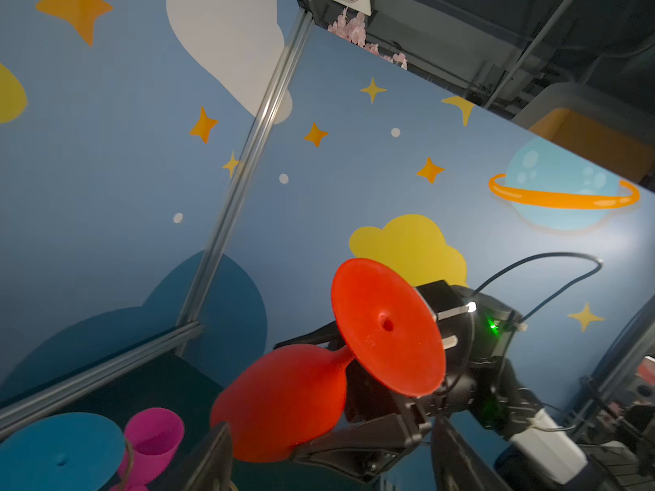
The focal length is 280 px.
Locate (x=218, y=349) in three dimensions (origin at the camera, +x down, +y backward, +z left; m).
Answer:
(0.302, -0.831, 0.336)

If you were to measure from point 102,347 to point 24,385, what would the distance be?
0.448ft

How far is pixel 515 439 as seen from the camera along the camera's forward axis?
0.260m

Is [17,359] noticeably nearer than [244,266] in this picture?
Yes

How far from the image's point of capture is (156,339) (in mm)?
703

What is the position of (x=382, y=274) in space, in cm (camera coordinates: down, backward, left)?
(1.7, -15.8, -3.2)

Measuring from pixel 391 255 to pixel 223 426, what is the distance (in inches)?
26.06

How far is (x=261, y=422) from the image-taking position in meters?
0.163

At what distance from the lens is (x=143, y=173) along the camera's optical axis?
0.501 metres

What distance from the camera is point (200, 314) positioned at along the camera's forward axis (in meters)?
0.837

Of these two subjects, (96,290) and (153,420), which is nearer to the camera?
(153,420)

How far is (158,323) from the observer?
0.737 meters

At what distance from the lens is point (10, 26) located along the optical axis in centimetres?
30.0

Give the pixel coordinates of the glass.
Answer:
[284, 404]

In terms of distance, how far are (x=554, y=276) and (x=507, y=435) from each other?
0.532 m

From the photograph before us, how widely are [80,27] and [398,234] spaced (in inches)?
24.58

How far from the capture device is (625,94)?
2060 mm
